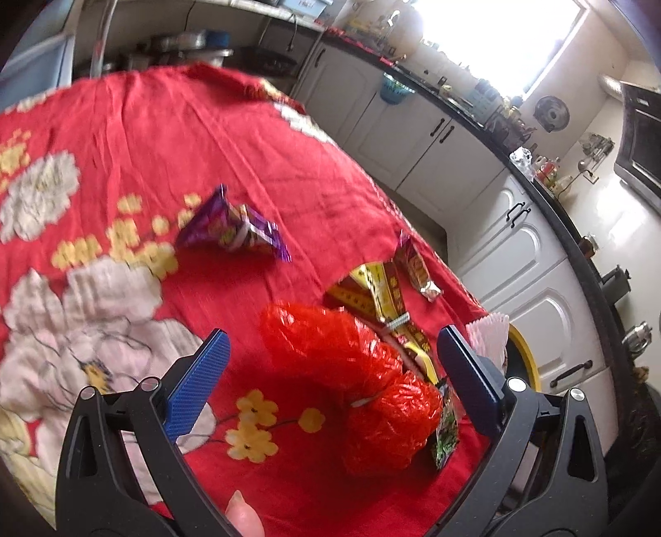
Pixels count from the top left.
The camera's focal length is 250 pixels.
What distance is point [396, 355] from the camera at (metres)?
0.148 m.
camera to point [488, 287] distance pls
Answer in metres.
0.870 m.
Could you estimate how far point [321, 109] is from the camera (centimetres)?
129.6 cm.
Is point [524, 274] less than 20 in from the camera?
No.
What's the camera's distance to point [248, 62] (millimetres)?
934 mm.
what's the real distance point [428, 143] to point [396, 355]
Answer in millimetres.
1389 mm.
